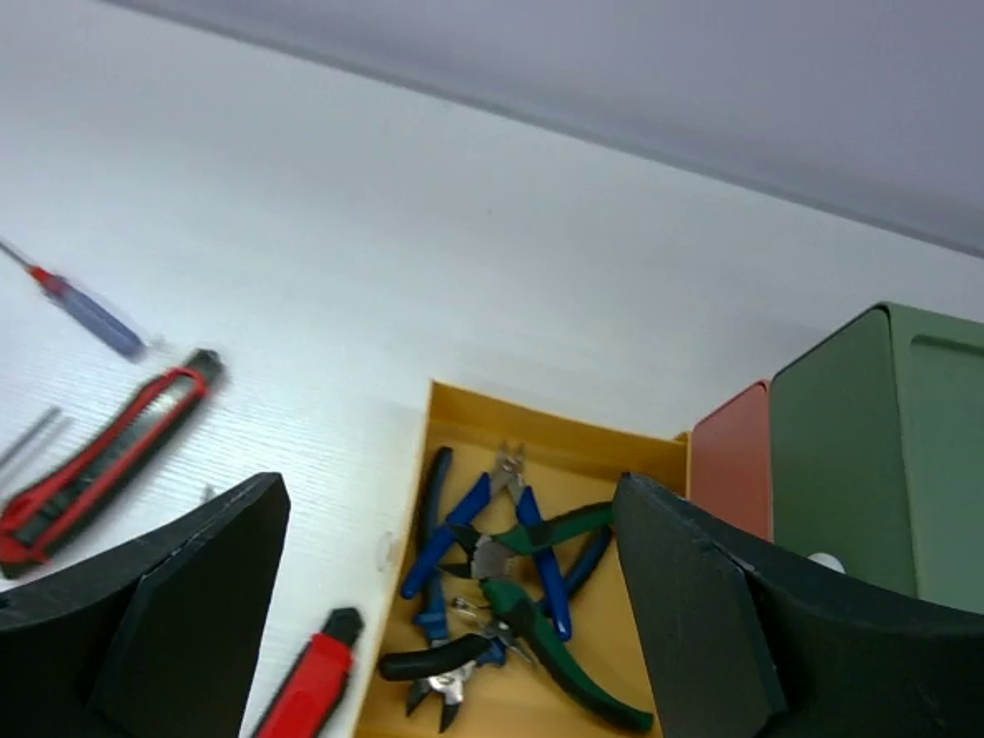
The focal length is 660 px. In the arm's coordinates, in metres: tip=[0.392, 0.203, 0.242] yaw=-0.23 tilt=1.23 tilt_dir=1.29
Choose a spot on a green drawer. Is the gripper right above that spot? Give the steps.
Green drawer: at (878, 411)
Spot straight below the gripper: (391, 583)
Error right in the picture ≈ 0.147 m
Error up in the picture ≈ 0.038 m
Picture right, in the arm's axes = (cos(yaw), sin(yaw)) = (cos(-0.23), sin(-0.23)) = (0.974, -0.228)
Picture up, in the arm's axes = (-sin(yaw), cos(yaw)) = (0.228, 0.974)
Move = error right × picture right + error up × picture up = 0.147 × (0.974, -0.228) + 0.038 × (0.228, 0.974) = (0.152, 0.003) m
Target = tip + move = (0.392, 0.203) + (0.152, 0.003) = (0.544, 0.206) m
Length of the move = √(0.152² + 0.003²) = 0.152 m
Lined up (within 0.02 m)? 0.152 ≥ 0.02, so no
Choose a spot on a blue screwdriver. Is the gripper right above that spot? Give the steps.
Blue screwdriver: at (117, 336)
Spot straight below the gripper: (391, 583)
Error right in the picture ≈ -0.170 m
Error up in the picture ≈ 0.141 m
Picture right, in the arm's axes = (cos(yaw), sin(yaw)) = (cos(-0.23), sin(-0.23)) = (0.974, -0.228)
Picture up, in the arm's axes = (-sin(yaw), cos(yaw)) = (0.228, 0.974)
Move = error right × picture right + error up × picture up = -0.170 × (0.974, -0.228) + 0.141 × (0.228, 0.974) = (-0.133, 0.176) m
Target = tip + move = (0.392, 0.203) + (-0.133, 0.176) = (0.259, 0.379) m
Length of the move = √((-0.133)² + 0.176²) = 0.221 m
Lined up (within 0.02 m)? 0.221 ≥ 0.02, so no
